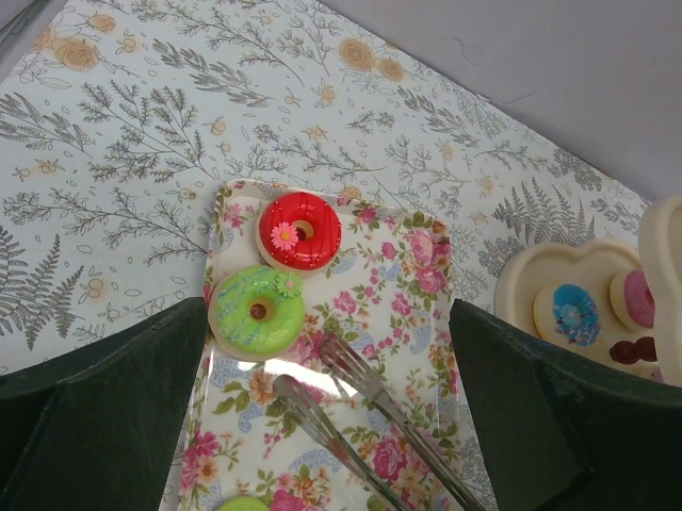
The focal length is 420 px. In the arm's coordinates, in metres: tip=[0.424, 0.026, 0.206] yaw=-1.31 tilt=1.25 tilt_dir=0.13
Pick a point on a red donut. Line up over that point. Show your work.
Red donut: pixel (299, 226)
Going straight down, the gripper lands at: (244, 357)
Offset right in the picture ~ 0.034 m
Offset up in the picture ~ 0.102 m
Picture right, in the arm's axes = (cos(yaw), sin(yaw)) = (cos(-1.31), sin(-1.31)) = (0.258, -0.966)
Picture up, in the arm's axes = (-sin(yaw), cos(yaw)) = (0.966, 0.258)
Move = offset right * picture right + offset up * picture up = 0.034 * (0.258, -0.966) + 0.102 * (0.966, 0.258) = (0.107, -0.007) m
Goal = tip + move = (0.424, 0.026) + (0.107, -0.007) = (0.531, 0.019) m
Length of the move = sqrt(0.107**2 + (-0.007)**2) = 0.107 m
Lined up before the move (within 0.02 m)? 0.107 >= 0.02, so no
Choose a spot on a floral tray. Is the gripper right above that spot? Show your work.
Floral tray: pixel (382, 295)
Going straight down, the gripper lands at: (244, 357)
Offset right in the picture ~ 0.118 m
Offset up in the picture ~ 0.061 m
Picture right, in the arm's axes = (cos(yaw), sin(yaw)) = (cos(-1.31), sin(-1.31)) = (0.258, -0.966)
Picture up, in the arm's axes = (-sin(yaw), cos(yaw)) = (0.966, 0.258)
Move = offset right * picture right + offset up * picture up = 0.118 * (0.258, -0.966) + 0.061 * (0.966, 0.258) = (0.089, -0.098) m
Goal = tip + move = (0.424, 0.026) + (0.089, -0.098) = (0.513, -0.072) m
Length of the move = sqrt(0.089**2 + (-0.098)**2) = 0.132 m
Lined up (within 0.02 m)? 0.132 >= 0.02, so no
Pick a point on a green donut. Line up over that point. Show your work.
Green donut: pixel (257, 311)
Going straight down, the gripper lands at: (244, 357)
Offset right in the picture ~ 0.005 m
Offset up in the picture ~ 0.032 m
Picture right, in the arm's axes = (cos(yaw), sin(yaw)) = (cos(-1.31), sin(-1.31)) = (0.258, -0.966)
Picture up, in the arm's axes = (-sin(yaw), cos(yaw)) = (0.966, 0.258)
Move = offset right * picture right + offset up * picture up = 0.005 * (0.258, -0.966) + 0.032 * (0.966, 0.258) = (0.032, 0.003) m
Goal = tip + move = (0.424, 0.026) + (0.032, 0.003) = (0.456, 0.029) m
Length of the move = sqrt(0.032**2 + 0.003**2) = 0.032 m
Lined up before the move (within 0.02 m)? 0.032 >= 0.02, so no
